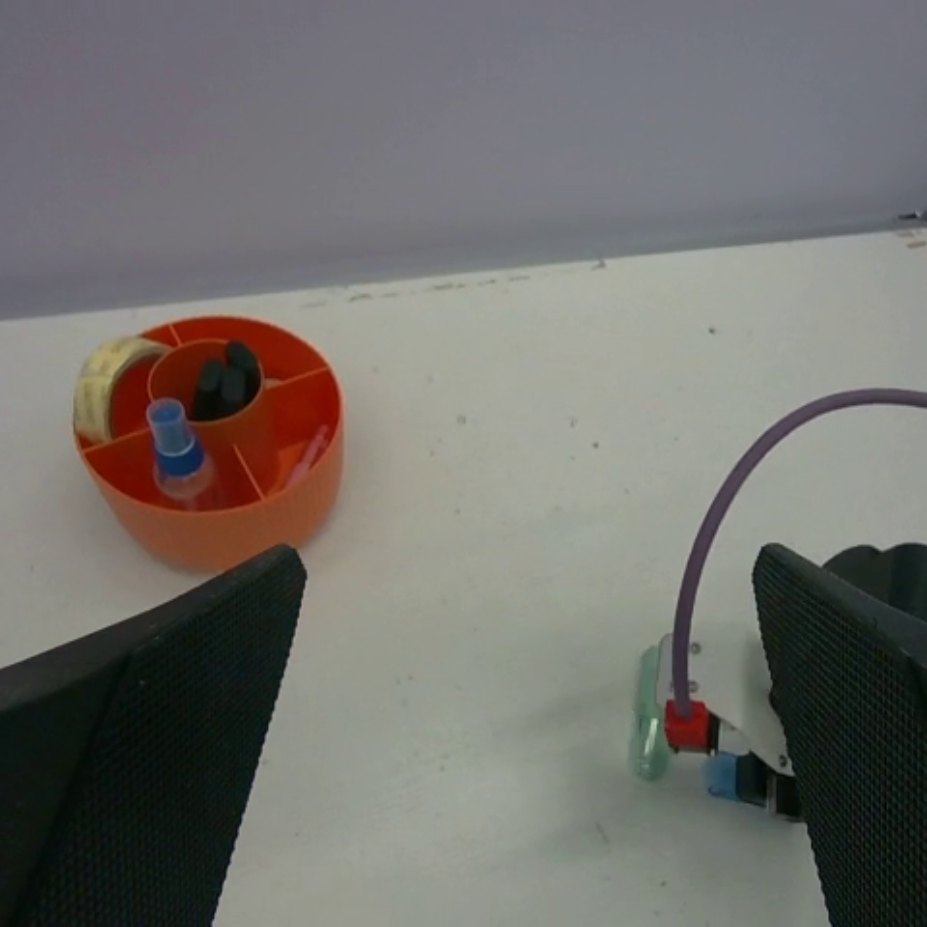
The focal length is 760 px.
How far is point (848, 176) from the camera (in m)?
0.813
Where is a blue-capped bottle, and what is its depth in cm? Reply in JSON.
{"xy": [186, 474], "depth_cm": 39.0}
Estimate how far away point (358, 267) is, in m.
0.675
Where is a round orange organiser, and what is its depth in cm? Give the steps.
Location: (275, 452)
Endpoints: (152, 550), (293, 336)
Size in the image = √((293 - 152)² + (550 - 336)²) = 256 px
Real size ≈ 15.8 cm
Distance = focal length × real size / size in the image = 760 × 15.8 / 256 = 46.9 cm
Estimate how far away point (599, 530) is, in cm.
56.1
